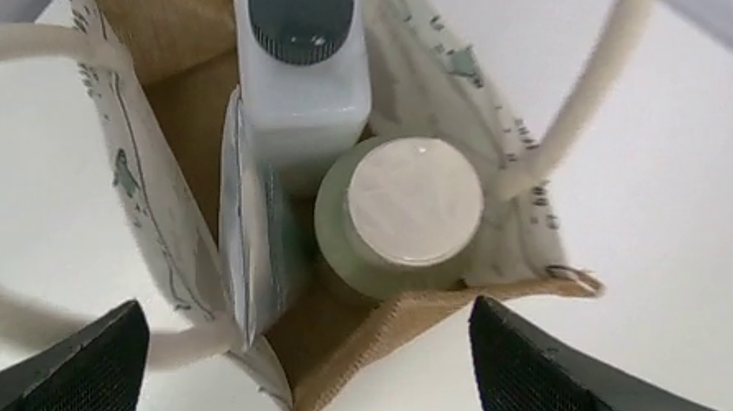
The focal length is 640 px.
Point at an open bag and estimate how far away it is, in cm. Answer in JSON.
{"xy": [176, 86], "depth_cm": 37.7}
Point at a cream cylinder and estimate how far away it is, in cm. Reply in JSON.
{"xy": [405, 212], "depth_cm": 23.5}
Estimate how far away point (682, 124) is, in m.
0.403
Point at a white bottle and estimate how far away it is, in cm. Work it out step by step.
Position in the image: (299, 51)
Opposite edges: (238, 67), (366, 55)
Apparent size = sqrt((366 - 238)**2 + (67 - 55)**2) = 129 px
Actual size ~ 4.6 cm
Distance from the camera = focal length * actual size / apparent size = 640 * 4.6 / 129 = 22.8 cm
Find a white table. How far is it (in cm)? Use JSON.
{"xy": [704, 249], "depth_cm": 39.4}
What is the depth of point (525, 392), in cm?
11.1
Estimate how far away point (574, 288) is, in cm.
23.1
